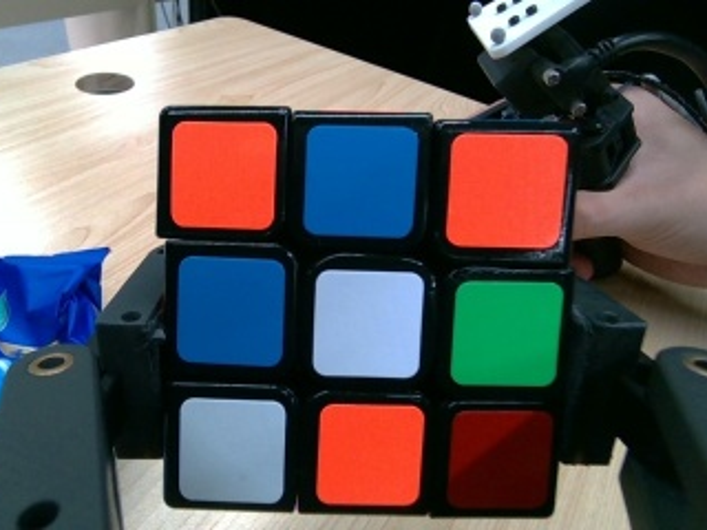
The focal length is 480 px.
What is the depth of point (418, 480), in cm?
7.3
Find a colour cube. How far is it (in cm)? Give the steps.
Pixel: (363, 228)
Endpoints: (166, 305), (565, 317)
Size in pixels = √((565 - 166)² + (317 - 305)²) = 399 px
Physical size ≈ 6.0 cm
Depth = focal length × physical size / size in pixels = 480 × 6.0 / 399 = 7.2 cm
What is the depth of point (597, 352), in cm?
7.1
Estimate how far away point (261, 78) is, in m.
0.465
